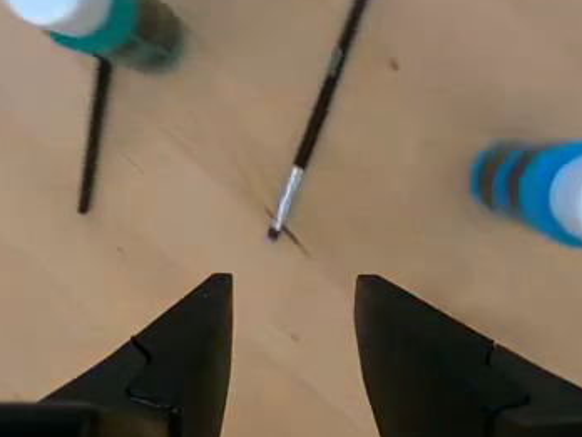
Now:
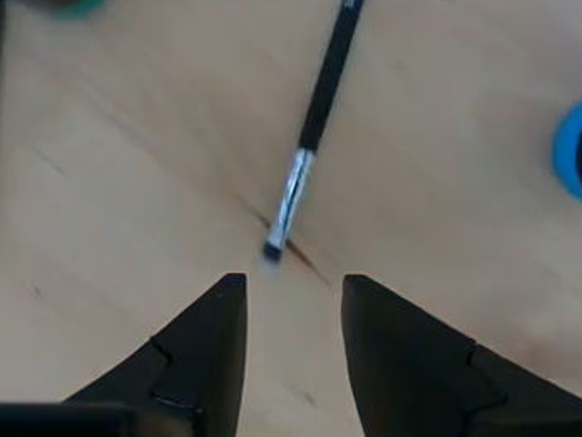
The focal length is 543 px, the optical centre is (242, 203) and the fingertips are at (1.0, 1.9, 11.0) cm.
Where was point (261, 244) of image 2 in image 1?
[266, 228]
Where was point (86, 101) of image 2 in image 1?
[160, 128]
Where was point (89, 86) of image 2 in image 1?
[163, 119]
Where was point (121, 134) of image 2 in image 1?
[181, 150]
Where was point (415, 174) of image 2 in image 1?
[373, 188]
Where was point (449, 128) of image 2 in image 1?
[398, 157]
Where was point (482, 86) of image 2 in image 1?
[422, 130]
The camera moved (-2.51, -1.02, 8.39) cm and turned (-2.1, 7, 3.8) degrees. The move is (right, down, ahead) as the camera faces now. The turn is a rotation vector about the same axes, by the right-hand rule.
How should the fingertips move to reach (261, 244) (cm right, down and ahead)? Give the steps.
Same point in image 1: (266, 228)
Lens distortion: small
Corrected for the turn = (266, 228) rotated by (2.1, -7, -3.8) degrees = (201, 209)
Disparity in x = 201 - 261 = -60 px
Pixels from centre = 201 - 242 = -41 px
Depth = (focal length * move right - pixels from centre * move ahead) / disparity = (543 * (-2.51) - (-41) * 8.39) / (-60) = (-1362.93 - (-343.99)) / (-60) = -1018.94 / (-60) = 17.0 cm
Right of the camera = (x - centre x) * depth / focal length = (261 - 242) * 17.0 / 543 = 0.6 cm
Down from the camera = (y - centre y) * depth / focal length = (244 - 203) * 17.0 / 543 = 1.3 cm
From the fingertips = (right, down, depth) - fingertips = (0.6, 1.3, 17.0) - (1.0, 1.9, 11.0) = (-0.4, -0.6, 6.0) cm
Between the fingers? no
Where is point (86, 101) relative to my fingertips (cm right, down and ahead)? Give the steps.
Same point in image 1: (160, 128)
Lens distortion: small, but there's too little parallax to triangulate reliably
Depth by eye: about 16.6 cm
Right of the camera = (x - centre x) * depth / focal length = (86 - 242) * 16.6 / 543 = -4.8 cm
Down from the camera = (y - centre y) * depth / focal length = (101 - 203) * 16.6 / 543 = -3.1 cm
From the fingertips = (right, down, depth) - fingertips = (-4.8, -3.1, 16.6) - (1.0, 1.9, 11.0) = (-5.8, -5.0, 5.6) cm
Between the fingers? no
